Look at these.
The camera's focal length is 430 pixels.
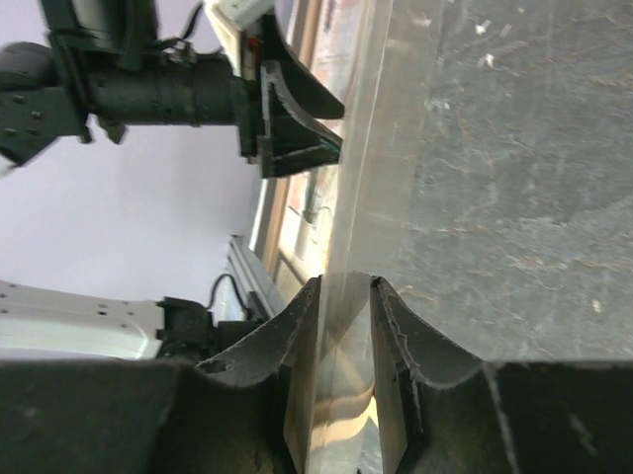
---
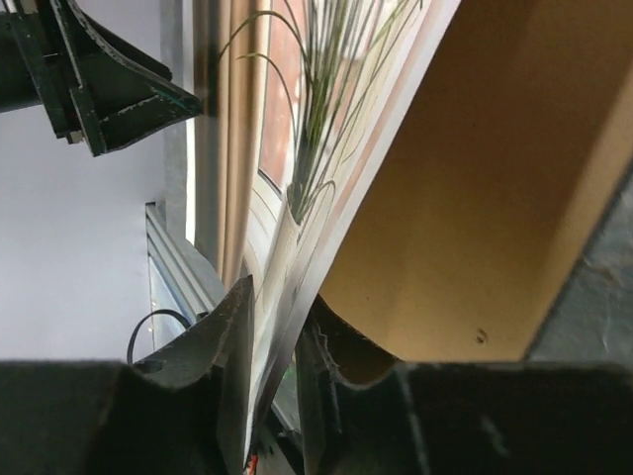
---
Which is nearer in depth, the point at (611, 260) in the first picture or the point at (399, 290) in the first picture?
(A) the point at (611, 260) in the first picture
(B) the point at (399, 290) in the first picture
(A)
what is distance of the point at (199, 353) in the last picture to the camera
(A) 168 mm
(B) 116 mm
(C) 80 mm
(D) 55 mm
(C)
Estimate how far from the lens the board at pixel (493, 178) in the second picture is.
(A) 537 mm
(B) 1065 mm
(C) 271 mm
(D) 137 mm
(D)
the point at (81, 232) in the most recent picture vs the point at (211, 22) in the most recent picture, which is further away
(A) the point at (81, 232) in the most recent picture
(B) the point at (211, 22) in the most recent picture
(A)
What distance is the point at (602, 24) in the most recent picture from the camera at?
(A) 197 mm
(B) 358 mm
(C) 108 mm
(C)
